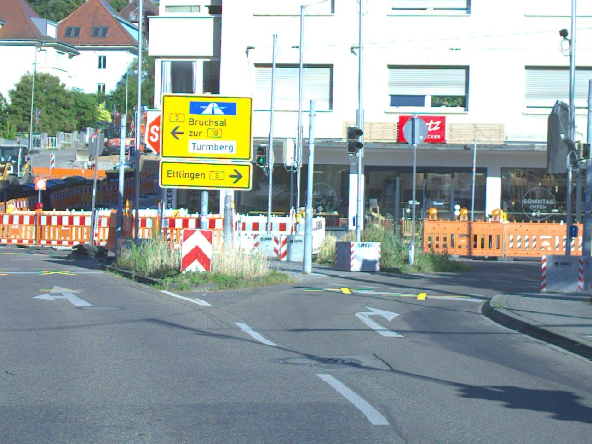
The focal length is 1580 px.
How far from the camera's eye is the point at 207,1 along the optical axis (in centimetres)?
5085

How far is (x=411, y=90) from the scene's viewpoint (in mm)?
49028

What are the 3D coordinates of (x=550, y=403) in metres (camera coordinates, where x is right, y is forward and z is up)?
(1.95, 12.17, -1.39)

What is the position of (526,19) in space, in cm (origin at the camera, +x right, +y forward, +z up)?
(705, 4827, 615)

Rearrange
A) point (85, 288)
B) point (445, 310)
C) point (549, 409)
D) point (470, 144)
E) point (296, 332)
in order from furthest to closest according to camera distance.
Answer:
point (470, 144)
point (85, 288)
point (445, 310)
point (296, 332)
point (549, 409)

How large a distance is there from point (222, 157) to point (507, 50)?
21.2m

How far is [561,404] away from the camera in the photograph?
1219 cm

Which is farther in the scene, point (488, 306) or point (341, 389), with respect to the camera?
point (488, 306)

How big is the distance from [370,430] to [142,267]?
67.0ft

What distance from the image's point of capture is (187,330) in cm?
1869

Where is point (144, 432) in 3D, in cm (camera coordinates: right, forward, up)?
(-99, 1032, -137)

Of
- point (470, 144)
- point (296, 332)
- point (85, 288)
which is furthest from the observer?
point (470, 144)

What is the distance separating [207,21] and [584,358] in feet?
118

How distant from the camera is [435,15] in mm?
48738

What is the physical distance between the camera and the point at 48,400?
1180cm

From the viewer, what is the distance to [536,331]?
19459 millimetres

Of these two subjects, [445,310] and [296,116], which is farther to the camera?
[296,116]

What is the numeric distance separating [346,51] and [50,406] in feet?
126

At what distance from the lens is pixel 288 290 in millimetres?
26746

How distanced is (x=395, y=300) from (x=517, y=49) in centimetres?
2515

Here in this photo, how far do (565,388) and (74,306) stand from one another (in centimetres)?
1011

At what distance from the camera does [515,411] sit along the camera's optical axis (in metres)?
11.7
